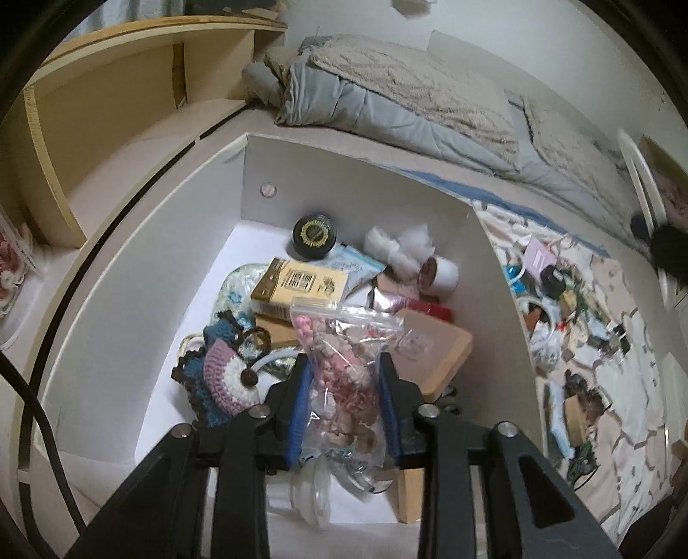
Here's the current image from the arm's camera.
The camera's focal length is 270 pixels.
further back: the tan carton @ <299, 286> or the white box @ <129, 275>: The tan carton
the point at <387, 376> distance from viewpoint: 0.101 m
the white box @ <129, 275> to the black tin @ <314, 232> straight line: 0.193 m
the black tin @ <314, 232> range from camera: 0.276 m
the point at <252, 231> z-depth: 0.290 m
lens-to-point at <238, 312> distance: 0.214 m
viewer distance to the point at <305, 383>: 0.099 m
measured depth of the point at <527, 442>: 0.055 m
